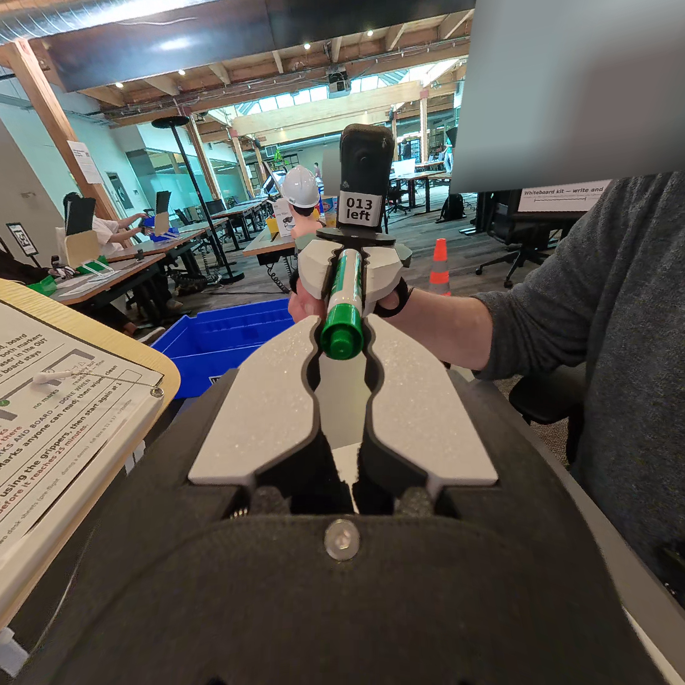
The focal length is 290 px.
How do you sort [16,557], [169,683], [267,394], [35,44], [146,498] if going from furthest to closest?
[35,44], [16,557], [267,394], [146,498], [169,683]

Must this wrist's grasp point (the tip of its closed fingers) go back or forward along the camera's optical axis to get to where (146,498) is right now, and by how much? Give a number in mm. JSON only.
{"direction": "back", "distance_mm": 84}

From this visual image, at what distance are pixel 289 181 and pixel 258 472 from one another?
1822mm

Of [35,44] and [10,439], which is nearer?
[10,439]

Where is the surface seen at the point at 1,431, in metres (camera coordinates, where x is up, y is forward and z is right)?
(-0.068, 0.219, -0.260)

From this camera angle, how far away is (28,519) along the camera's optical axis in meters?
0.19

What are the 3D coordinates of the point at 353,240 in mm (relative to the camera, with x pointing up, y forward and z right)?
(86, 242, 9)

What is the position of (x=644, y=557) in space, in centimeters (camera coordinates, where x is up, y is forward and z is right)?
(-19.0, 25.4, 26.7)

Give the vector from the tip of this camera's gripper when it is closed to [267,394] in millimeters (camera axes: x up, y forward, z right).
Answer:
(-25, -60, -23)

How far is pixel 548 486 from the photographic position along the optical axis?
0.06 metres

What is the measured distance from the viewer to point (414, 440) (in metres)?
0.07

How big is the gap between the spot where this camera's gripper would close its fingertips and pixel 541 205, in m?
0.80

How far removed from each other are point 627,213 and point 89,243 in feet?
9.96

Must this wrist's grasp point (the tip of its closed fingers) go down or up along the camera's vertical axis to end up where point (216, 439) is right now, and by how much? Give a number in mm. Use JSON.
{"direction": "down", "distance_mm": 34}

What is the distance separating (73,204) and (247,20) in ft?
9.42

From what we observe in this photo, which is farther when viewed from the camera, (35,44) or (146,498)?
(35,44)

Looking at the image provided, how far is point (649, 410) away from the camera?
234 millimetres

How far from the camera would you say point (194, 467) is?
0.07m

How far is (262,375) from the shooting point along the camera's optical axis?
90mm

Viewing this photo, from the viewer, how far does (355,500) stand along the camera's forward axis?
345mm

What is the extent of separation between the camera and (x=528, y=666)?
3.7 cm

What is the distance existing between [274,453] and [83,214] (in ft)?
9.56

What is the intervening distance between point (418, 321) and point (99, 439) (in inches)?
13.74

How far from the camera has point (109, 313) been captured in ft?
8.06

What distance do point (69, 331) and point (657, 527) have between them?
0.58 metres

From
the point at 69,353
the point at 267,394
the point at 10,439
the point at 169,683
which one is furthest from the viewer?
the point at 69,353

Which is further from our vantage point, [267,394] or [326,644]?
[267,394]
